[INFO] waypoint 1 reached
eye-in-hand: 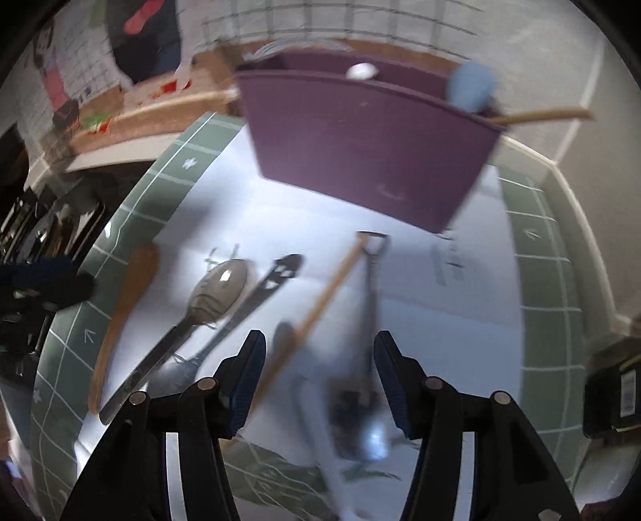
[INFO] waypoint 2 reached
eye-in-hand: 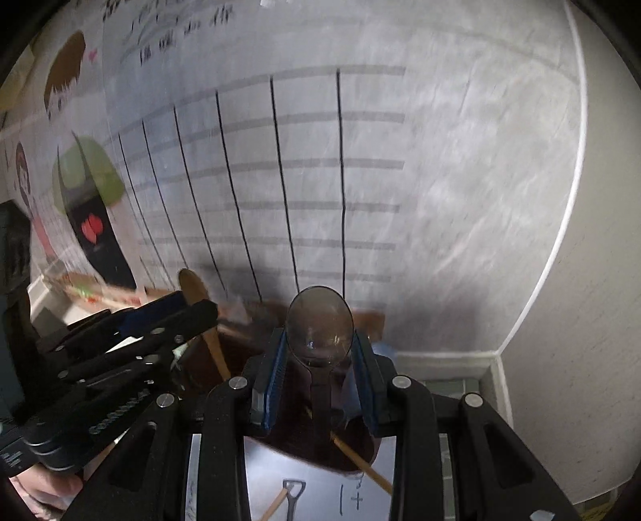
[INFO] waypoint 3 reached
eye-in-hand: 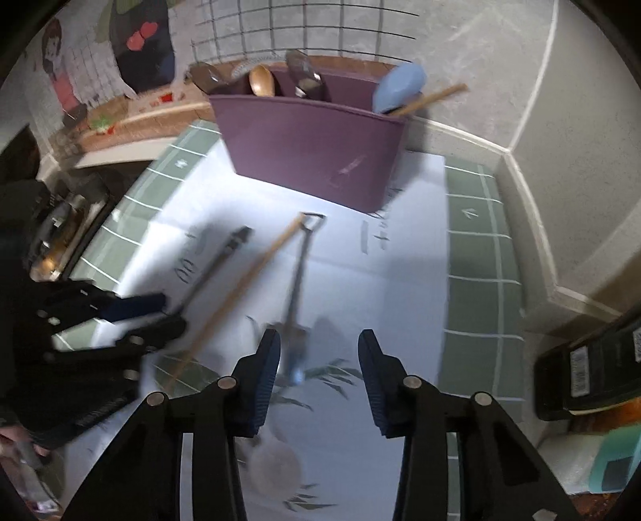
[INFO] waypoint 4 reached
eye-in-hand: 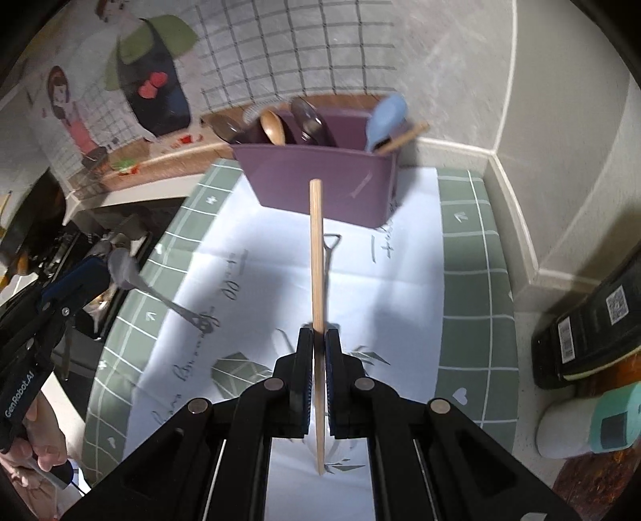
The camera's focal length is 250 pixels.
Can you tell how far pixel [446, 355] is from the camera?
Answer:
Approx. 0.188 m
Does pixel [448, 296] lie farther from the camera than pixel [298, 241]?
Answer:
No
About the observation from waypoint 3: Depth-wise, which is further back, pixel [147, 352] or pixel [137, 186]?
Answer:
Pixel [137, 186]
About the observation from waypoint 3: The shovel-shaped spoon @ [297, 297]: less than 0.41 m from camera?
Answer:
Yes
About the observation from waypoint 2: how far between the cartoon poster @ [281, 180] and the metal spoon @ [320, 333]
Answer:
Approx. 0.104 m
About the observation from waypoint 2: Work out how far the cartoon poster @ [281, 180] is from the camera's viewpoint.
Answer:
Approx. 0.159 m
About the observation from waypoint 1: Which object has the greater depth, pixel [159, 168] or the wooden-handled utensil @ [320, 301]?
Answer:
Pixel [159, 168]
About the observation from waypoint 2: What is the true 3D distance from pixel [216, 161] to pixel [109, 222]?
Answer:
Approx. 0.194 m
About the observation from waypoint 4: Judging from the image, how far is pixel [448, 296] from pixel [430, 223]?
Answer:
Approx. 0.095 m
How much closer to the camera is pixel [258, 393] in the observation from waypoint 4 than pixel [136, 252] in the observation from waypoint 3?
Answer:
0.134 m
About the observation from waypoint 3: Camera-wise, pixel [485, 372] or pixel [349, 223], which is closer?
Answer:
Pixel [485, 372]
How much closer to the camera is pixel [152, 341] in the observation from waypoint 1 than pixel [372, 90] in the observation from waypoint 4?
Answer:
0.107 m
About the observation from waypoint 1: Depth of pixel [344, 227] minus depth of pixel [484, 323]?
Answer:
Approx. 0.042 m
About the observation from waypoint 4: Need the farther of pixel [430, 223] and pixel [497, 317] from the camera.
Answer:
Pixel [430, 223]
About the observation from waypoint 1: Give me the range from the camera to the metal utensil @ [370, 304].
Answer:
Approx. 0.151 m
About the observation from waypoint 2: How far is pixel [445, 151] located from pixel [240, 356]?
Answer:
Approx. 0.238 m
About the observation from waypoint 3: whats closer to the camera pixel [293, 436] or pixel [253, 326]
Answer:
Pixel [293, 436]
